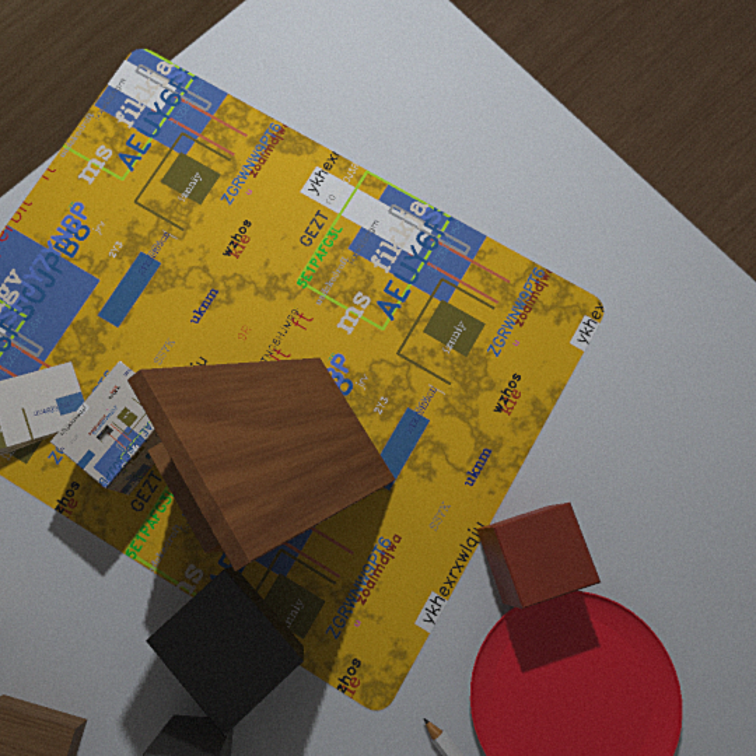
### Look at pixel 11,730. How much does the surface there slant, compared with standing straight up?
90 deg

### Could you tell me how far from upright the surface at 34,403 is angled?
73 deg

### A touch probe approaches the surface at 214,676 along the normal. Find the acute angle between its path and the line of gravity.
0 deg

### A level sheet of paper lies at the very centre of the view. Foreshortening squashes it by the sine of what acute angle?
77 deg

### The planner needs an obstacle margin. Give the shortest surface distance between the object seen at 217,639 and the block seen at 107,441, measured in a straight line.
87 millimeters

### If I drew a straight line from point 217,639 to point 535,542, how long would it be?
207 millimeters

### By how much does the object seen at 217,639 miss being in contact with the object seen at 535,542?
139 millimeters

